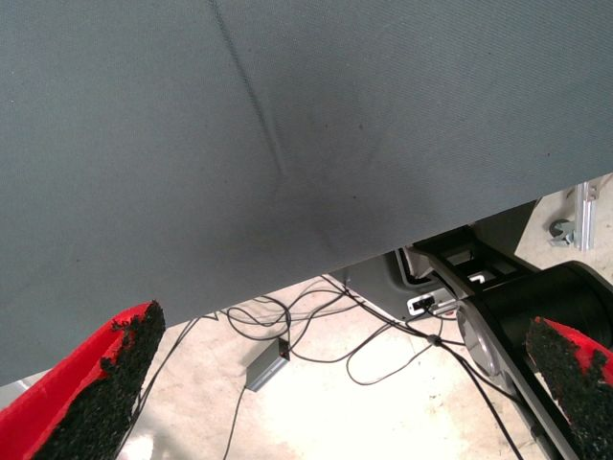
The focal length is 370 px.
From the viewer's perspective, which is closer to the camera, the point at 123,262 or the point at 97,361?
the point at 97,361

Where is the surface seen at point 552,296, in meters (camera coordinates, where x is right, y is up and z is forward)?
(0.305, -0.080, 0.471)

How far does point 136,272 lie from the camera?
0.685 ft

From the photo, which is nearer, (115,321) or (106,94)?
(115,321)

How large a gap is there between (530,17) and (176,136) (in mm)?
174

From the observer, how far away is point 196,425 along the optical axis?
149.8cm

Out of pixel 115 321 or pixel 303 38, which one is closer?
pixel 115 321

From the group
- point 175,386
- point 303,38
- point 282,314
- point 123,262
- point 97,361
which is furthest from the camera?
point 175,386

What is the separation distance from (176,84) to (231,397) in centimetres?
148.0

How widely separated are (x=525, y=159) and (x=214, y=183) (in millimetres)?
169

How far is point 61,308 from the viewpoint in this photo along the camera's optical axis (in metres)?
0.214

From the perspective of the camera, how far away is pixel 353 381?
1454 millimetres

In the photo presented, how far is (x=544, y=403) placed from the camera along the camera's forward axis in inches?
14.82

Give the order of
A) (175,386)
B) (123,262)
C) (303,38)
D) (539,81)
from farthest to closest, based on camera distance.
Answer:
(175,386) → (123,262) → (539,81) → (303,38)

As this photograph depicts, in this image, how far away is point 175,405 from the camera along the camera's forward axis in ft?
4.720

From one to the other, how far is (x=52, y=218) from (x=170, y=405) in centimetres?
148.0

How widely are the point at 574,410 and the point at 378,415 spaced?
167.1cm

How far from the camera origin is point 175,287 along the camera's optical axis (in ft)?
0.709

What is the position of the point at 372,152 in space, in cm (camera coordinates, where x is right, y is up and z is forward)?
(3.0, 4.2, 19.2)

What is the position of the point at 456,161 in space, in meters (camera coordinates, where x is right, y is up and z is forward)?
(0.077, 0.039, 0.200)

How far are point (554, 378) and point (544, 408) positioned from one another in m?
0.369

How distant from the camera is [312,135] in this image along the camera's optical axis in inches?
7.25

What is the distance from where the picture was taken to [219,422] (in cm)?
150.3
